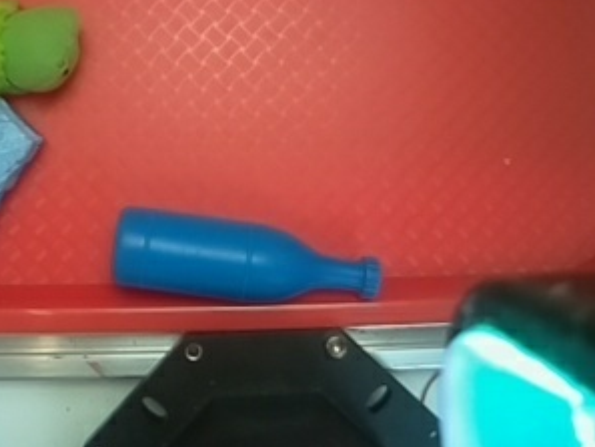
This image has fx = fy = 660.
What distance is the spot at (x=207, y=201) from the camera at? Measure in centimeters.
~30.4 cm.

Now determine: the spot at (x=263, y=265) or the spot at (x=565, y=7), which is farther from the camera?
The spot at (x=565, y=7).

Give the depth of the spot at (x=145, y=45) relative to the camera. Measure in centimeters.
~29.8 cm.

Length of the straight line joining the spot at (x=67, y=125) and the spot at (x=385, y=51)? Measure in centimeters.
~15.4 cm.

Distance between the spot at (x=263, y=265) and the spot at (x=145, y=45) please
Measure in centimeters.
~11.7 cm.

